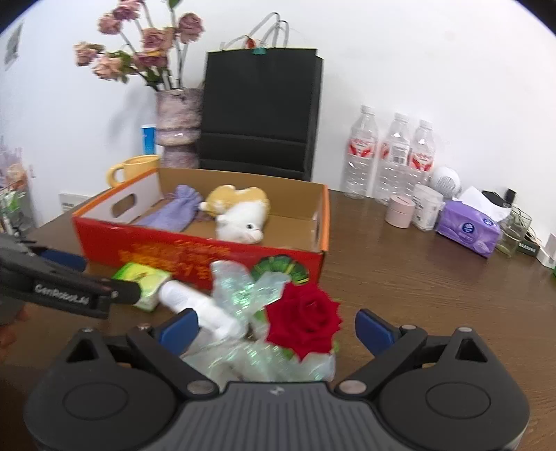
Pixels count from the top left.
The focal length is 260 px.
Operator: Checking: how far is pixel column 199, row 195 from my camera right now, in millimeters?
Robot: Roughly 461 millimeters.
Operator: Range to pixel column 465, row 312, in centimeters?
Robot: Roughly 27.2 centimeters.
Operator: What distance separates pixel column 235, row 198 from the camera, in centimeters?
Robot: Roughly 38.4 centimeters.
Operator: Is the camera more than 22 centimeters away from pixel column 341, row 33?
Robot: Yes.
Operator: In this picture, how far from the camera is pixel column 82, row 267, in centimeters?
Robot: Roughly 22.2 centimeters.
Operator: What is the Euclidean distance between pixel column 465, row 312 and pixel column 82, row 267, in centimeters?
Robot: Roughly 47.2 centimeters.
